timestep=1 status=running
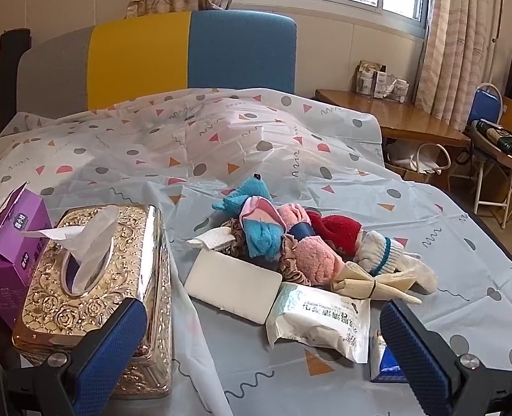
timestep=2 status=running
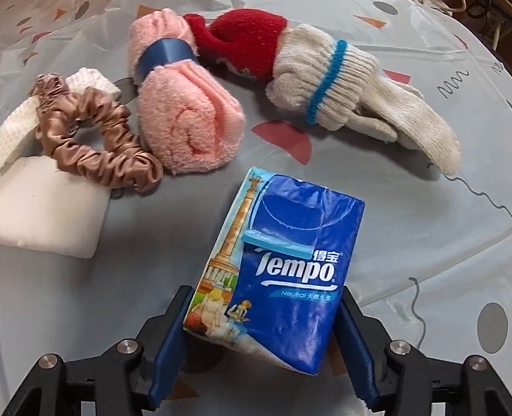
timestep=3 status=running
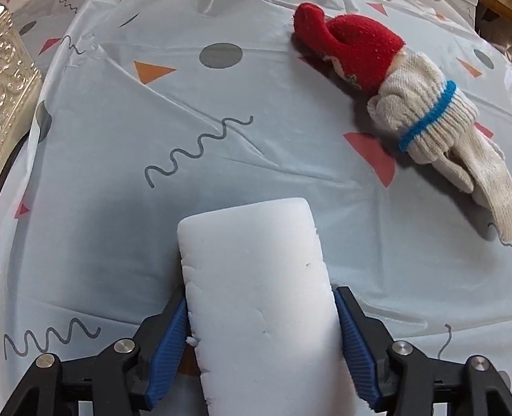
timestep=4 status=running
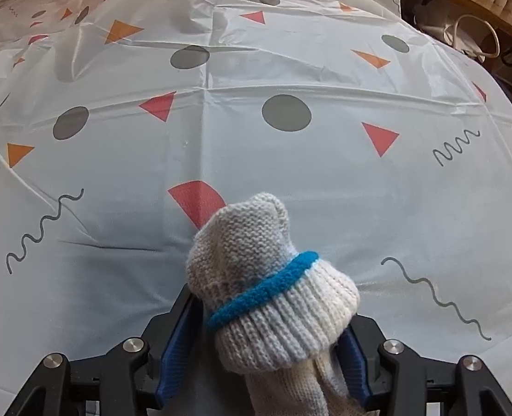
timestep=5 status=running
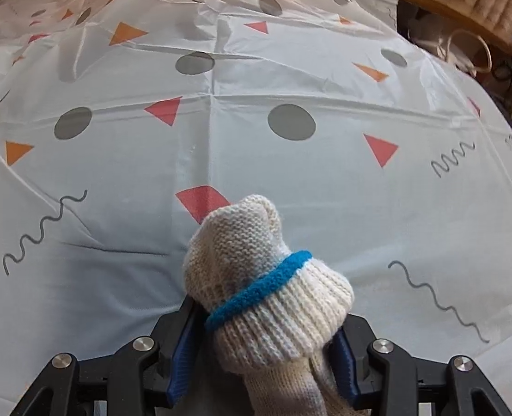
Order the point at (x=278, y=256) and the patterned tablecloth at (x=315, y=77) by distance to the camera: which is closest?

The point at (x=278, y=256).

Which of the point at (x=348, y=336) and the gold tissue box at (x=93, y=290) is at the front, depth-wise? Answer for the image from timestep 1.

The gold tissue box at (x=93, y=290).

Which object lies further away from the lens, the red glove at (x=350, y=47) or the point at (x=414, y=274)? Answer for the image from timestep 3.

The red glove at (x=350, y=47).

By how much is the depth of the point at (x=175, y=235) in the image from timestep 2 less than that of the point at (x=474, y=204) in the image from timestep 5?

0.9 inches.

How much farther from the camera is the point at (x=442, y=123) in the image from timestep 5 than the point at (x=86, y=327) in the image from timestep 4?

3.6 inches.

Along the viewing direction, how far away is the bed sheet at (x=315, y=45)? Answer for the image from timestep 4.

Approx. 8.3 inches.

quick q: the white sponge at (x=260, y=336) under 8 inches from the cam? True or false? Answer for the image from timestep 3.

True.

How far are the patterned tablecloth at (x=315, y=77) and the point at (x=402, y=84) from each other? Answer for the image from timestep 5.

Approx. 3.5 inches.

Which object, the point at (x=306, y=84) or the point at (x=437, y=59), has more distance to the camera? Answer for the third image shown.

The point at (x=437, y=59).

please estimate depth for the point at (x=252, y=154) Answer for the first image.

Approx. 20.3 inches.

